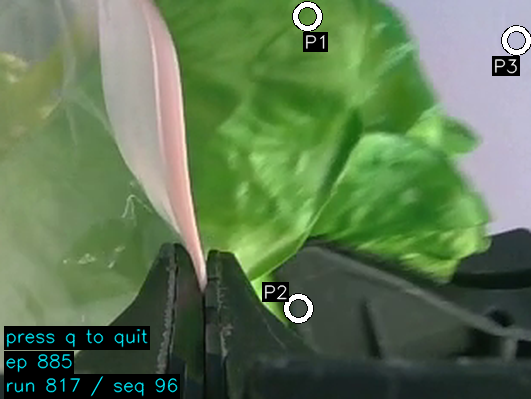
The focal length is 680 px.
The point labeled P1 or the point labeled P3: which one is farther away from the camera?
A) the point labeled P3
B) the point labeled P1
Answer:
A
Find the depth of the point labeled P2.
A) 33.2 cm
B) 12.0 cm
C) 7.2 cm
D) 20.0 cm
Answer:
D
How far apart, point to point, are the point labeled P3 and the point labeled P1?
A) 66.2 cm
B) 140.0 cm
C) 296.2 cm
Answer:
A
